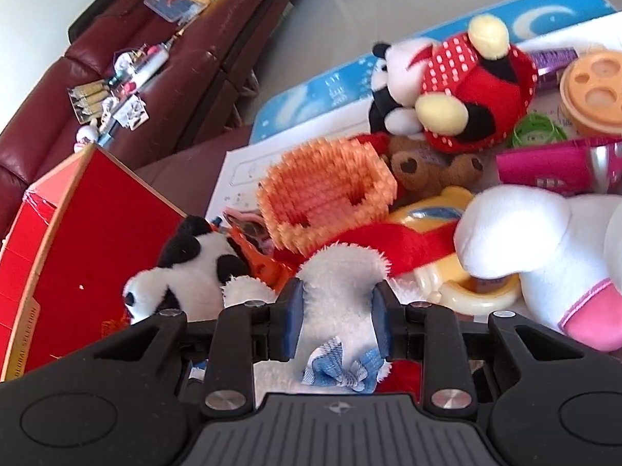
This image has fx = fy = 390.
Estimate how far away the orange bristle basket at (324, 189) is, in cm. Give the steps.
Physical span ≈ 8.8 cm
Edge pixels: (264, 218), (383, 162)
Span in the image = sqrt((383 - 264)^2 + (218 - 162)^2) = 132 px
Depth = focal length * physical span / span in the image = 390 * 8.8 / 132 = 26.0 cm
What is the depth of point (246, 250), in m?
0.304
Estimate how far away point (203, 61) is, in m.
1.471
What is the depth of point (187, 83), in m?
1.404
